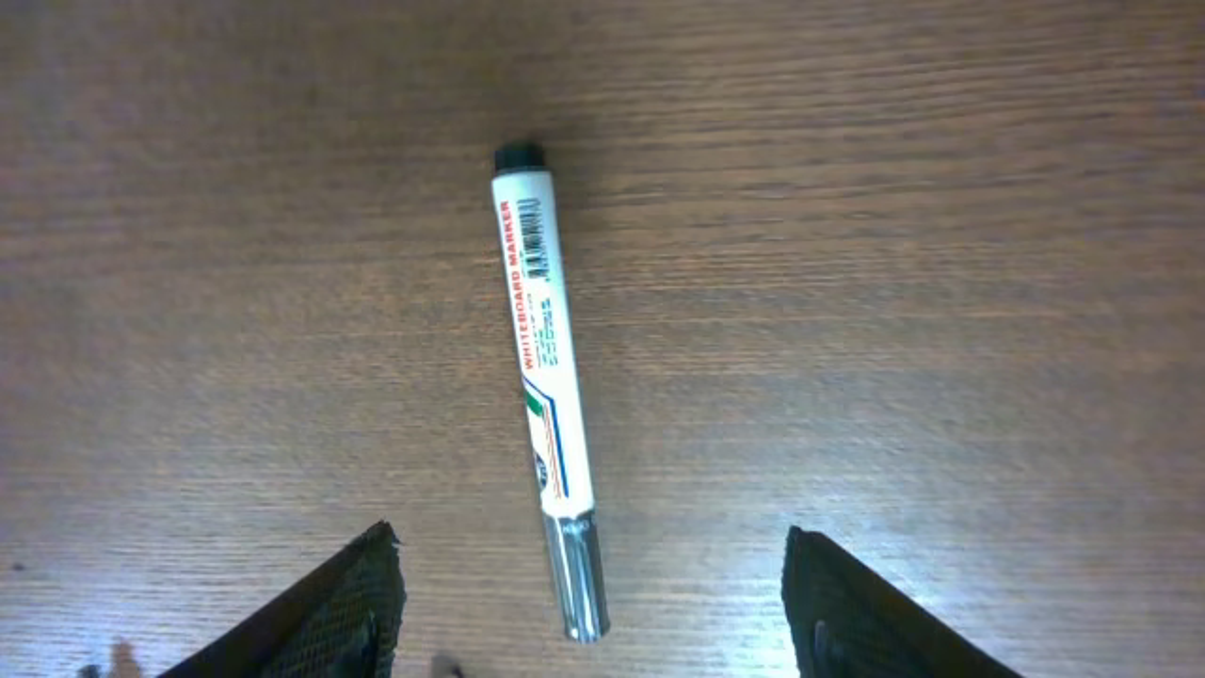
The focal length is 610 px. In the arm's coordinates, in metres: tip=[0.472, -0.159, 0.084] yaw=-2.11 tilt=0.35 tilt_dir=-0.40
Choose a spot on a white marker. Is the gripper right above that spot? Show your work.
White marker: at (524, 204)
Spot straight below the gripper: (613, 431)
Error right in the image: about -0.023 m
Error up in the image: about 0.063 m
Image right, in the arm's axes = (cos(yaw), sin(yaw)) = (cos(-2.11), sin(-2.11)) = (-0.513, -0.858)
Image up, in the arm's axes = (-sin(yaw), cos(yaw)) = (0.858, -0.513)
Move = error right * image right + error up * image up = -0.023 * (-0.513, -0.858) + 0.063 * (0.858, -0.513) = (0.066, -0.013) m
Goal = tip + move = (0.472, -0.159) + (0.066, -0.013) = (0.538, -0.172) m
Length of the move = sqrt(0.066^2 + (-0.013)^2) = 0.067 m
Lined up (within 0.02 m)? 0.067 >= 0.02, so no
